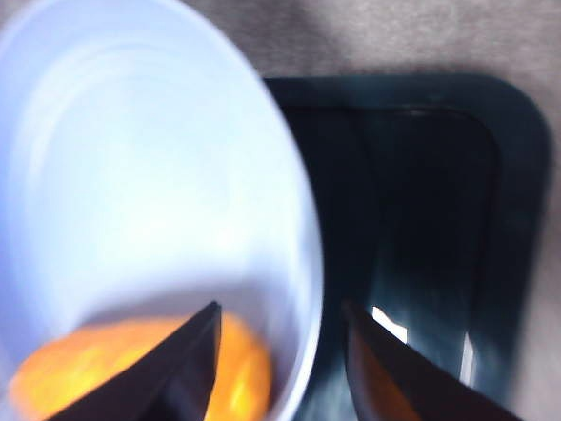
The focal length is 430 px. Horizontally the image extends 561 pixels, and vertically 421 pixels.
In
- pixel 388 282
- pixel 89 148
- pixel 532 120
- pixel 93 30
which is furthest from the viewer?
pixel 89 148

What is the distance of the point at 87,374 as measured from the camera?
6.18 inches

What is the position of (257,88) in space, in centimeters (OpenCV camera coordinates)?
(-0.8, -4.1, 14.5)

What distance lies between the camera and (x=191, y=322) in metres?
0.106

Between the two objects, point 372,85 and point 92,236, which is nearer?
point 372,85

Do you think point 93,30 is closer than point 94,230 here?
Yes

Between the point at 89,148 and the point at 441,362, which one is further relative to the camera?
the point at 89,148

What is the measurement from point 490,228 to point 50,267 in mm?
205

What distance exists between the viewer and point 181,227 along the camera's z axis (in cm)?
17.8

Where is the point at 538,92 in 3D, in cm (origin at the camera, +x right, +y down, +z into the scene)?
(6.9, -3.2, 11.6)

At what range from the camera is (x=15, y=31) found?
0.597ft

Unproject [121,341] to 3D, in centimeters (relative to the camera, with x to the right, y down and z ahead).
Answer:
(-5.7, 4.7, 15.4)

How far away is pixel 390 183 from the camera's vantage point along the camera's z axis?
0.446 ft

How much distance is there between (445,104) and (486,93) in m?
0.011

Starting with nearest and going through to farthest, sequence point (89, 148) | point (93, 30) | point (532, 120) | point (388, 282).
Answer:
point (532, 120) → point (388, 282) → point (93, 30) → point (89, 148)

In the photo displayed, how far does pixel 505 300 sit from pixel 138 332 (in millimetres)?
119

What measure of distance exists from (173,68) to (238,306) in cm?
9.5

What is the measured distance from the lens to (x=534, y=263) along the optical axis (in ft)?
0.390

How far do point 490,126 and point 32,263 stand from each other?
0.222 meters

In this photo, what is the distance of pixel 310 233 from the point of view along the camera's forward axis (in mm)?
136

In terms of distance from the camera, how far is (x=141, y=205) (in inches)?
7.40

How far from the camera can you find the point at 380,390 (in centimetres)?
8.7

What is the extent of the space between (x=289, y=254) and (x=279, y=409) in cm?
5.1
